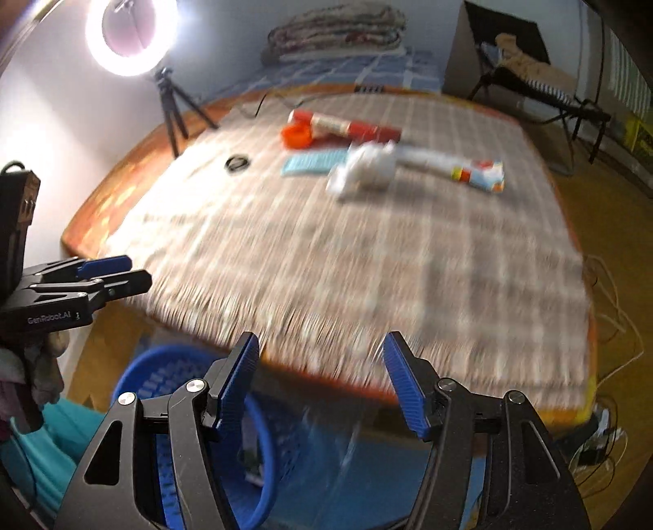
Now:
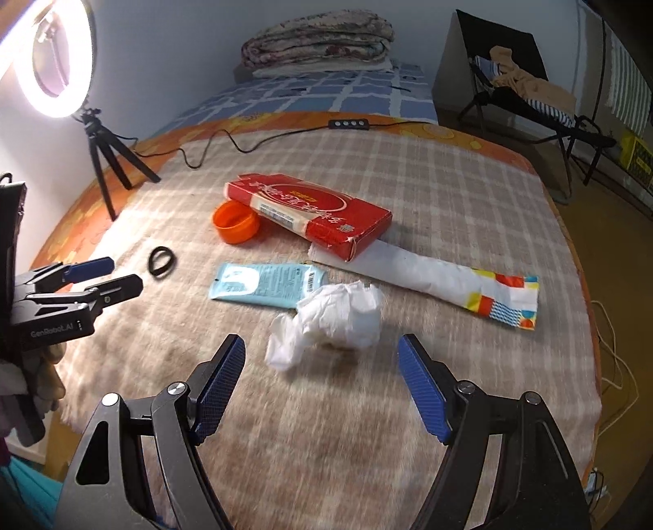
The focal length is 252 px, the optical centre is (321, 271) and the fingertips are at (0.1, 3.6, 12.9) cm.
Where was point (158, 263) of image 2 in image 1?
[234, 165]
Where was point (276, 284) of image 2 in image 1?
[329, 162]
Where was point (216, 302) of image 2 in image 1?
[286, 176]
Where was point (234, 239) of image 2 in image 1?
[297, 144]
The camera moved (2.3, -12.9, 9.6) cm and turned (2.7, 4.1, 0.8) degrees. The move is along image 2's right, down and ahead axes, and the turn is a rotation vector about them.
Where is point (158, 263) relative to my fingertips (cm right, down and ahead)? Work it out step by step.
Same point in image 1: (234, 165)
Lens distortion: too large to triangulate
Depth by eye ≈ 23.5 cm
Right of the camera ≈ -17.9 cm
Down from the camera ≈ -0.8 cm
Offset = (right, down, depth) - fingertips = (-17.9, -0.8, 23.5) - (0.1, 3.6, 12.9) = (-18.0, -4.4, 10.6) cm
If I closed now, would that point be between the fingertips? no
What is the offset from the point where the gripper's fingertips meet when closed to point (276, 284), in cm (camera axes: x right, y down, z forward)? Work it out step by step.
Same point in image 1: (329, 162)
Lens distortion: too large to triangulate
Depth by eye ≈ 19.4 cm
Right of the camera = (x - centre x) * depth / focal length = (276 - 321) * 19.4 / 252 = -3.5 cm
Down from the camera = (y - centre y) * depth / focal length = (284 - 271) * 19.4 / 252 = 1.0 cm
Offset = (right, down, depth) - fingertips = (-3.5, 1.0, 19.4) - (0.1, 3.6, 12.9) = (-3.6, -2.6, 6.5) cm
If I closed now, would that point be between the fingertips? no
